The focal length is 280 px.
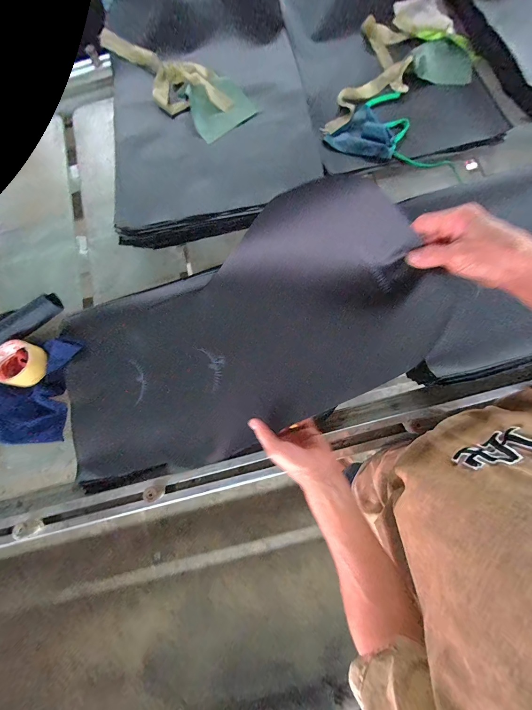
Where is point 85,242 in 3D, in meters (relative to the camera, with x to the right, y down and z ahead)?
(-0.411, -0.255, 0.636)

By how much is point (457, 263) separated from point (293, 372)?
29.3cm

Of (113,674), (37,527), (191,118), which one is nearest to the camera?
(37,527)

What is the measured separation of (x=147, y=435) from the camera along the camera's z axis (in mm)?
496

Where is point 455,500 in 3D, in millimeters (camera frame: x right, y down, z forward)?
(152, 117, 226)

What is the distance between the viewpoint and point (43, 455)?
52.7 cm

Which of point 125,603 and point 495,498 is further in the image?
point 125,603

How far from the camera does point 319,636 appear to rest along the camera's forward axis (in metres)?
0.967

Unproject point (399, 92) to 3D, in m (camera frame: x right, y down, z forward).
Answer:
(0.309, -0.607, 0.649)

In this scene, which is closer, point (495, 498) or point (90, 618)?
point (495, 498)

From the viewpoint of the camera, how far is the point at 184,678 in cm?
100.1

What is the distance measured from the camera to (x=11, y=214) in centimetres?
66.8

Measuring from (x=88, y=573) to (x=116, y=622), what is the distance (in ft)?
0.673

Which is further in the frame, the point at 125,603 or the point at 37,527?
the point at 125,603

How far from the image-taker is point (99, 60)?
0.726m

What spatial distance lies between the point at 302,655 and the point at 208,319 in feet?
3.966

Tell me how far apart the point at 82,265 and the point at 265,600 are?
49.65 inches

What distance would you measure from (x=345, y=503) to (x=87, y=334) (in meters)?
0.525

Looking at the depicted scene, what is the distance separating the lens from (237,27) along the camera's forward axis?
71.4 cm

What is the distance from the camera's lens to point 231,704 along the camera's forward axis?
3.154 ft

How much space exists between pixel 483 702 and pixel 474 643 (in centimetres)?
2.3

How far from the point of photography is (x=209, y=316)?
510 mm

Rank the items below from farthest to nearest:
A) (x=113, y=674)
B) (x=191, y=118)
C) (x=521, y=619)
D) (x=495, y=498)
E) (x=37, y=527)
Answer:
(x=113, y=674) > (x=191, y=118) > (x=37, y=527) > (x=495, y=498) > (x=521, y=619)
